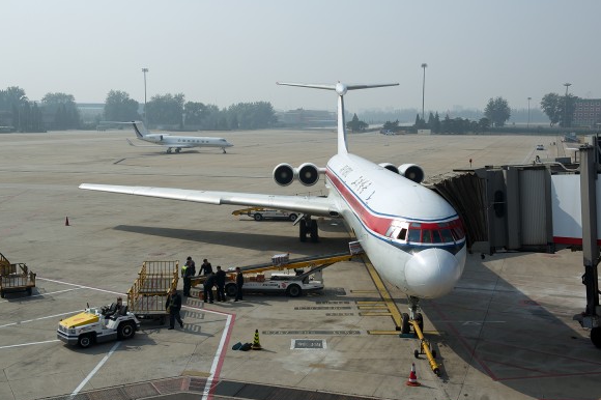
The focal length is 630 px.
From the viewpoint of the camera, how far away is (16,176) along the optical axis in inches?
2404

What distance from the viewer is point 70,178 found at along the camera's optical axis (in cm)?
5970

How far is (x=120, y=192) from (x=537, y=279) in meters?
23.1

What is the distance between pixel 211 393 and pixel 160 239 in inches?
723

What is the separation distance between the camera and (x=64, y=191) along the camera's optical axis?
166ft

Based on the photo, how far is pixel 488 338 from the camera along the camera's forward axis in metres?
17.8

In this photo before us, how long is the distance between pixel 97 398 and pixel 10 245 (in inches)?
758

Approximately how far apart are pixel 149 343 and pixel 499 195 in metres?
10.7

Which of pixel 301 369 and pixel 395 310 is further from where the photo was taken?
pixel 395 310

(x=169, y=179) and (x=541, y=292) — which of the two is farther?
(x=169, y=179)

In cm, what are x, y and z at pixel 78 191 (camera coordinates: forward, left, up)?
(5049, 1772, 70)

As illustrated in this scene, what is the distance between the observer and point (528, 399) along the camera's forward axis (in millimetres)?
13795

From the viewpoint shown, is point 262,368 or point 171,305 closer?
point 262,368

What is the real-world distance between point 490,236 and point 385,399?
6.18 metres

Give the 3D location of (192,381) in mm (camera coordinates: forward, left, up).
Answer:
(14911, 2557, -4296)

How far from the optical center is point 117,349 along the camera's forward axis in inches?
675

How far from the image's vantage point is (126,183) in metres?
55.5

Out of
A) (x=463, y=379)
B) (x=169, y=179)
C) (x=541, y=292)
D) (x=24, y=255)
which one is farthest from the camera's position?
(x=169, y=179)

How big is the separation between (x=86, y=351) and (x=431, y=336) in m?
9.55

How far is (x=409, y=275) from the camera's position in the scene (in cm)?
1544

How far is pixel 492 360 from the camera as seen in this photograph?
16117 millimetres

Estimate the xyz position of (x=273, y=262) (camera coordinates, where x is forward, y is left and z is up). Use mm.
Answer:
(22824, 993, -2271)

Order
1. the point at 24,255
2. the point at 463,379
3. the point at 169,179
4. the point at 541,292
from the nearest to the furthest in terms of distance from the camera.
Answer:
1. the point at 463,379
2. the point at 541,292
3. the point at 24,255
4. the point at 169,179
